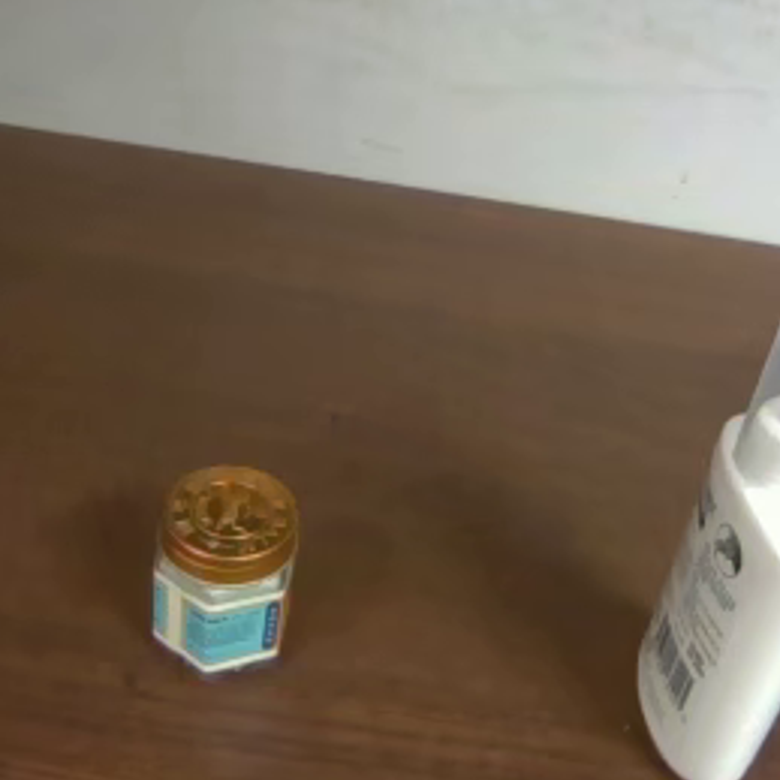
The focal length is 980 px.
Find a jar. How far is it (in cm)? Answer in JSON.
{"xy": [230, 519], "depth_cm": 27.8}
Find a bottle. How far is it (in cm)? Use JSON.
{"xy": [766, 558], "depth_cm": 23.1}
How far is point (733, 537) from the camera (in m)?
0.242
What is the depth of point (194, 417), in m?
0.403
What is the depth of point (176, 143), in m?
0.652
